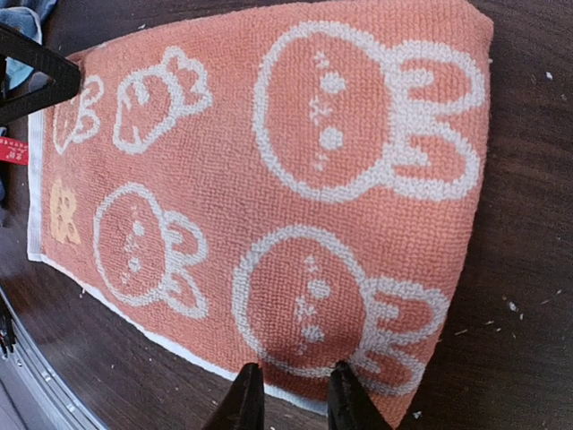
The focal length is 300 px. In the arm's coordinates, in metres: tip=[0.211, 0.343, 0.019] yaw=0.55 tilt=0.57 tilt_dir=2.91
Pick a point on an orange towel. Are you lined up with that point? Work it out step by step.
Orange towel: pixel (255, 181)
Where the gripper would land: (295, 375)
Error right in the image ≈ -0.009 m
Error up in the image ≈ 0.064 m
Image right, in the arm's axes = (cos(yaw), sin(yaw)) = (cos(0.55), sin(0.55)) = (0.853, 0.523)
Image up, in the arm's axes = (-sin(yaw), cos(yaw)) = (-0.523, 0.853)
Move = error right × image right + error up × image up = -0.009 × (0.853, 0.523) + 0.064 × (-0.523, 0.853) = (-0.041, 0.050) m
Target = tip + move = (0.211, 0.343) + (-0.041, 0.050) = (0.170, 0.393) m
Distance to move = √((-0.041)² + 0.050²) = 0.065 m
Lined up (within 0.02 m)? 0.065 ≥ 0.02, so no
